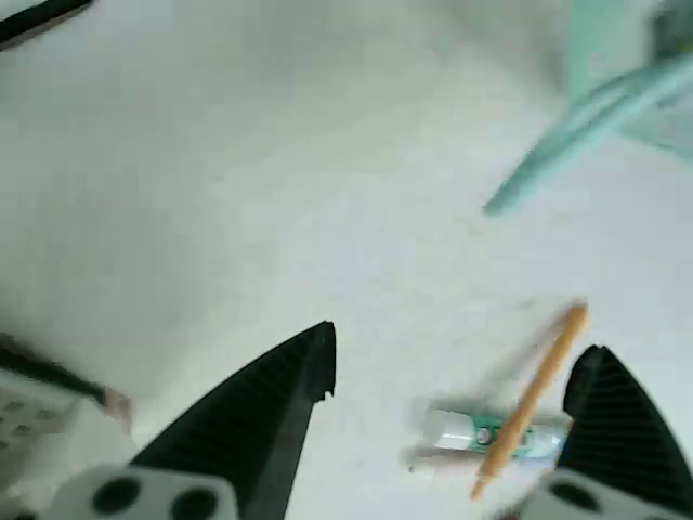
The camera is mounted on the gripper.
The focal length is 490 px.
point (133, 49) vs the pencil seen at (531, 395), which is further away the pencil seen at (531, 395)
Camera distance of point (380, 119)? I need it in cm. Somewhere near 24.6 centimeters.
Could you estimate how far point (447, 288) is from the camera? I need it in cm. 28.2 centimeters, roughly.
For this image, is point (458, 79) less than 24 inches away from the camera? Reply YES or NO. YES
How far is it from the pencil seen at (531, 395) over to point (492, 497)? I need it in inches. approx 3.2 inches
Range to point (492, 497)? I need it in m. Around 0.323 meters.
